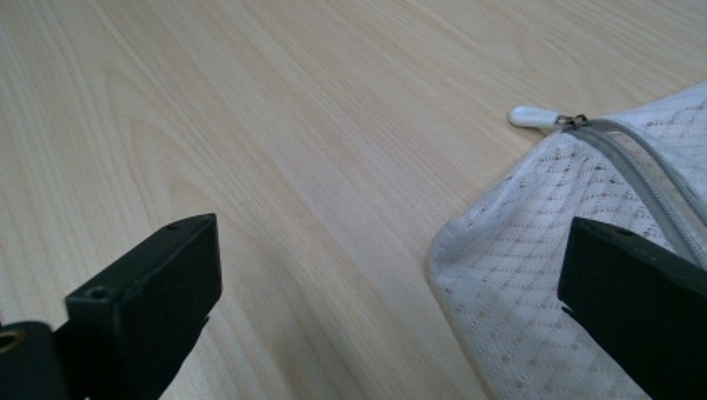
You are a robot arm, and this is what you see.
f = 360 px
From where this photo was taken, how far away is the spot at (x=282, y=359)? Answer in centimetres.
11 cm

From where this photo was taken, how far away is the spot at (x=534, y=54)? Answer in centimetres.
18 cm

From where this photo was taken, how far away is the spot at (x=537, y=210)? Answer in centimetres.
13 cm

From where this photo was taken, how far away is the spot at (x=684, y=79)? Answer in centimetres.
17 cm

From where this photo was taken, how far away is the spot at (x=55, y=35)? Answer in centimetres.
20 cm

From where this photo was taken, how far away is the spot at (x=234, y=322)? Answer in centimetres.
12 cm

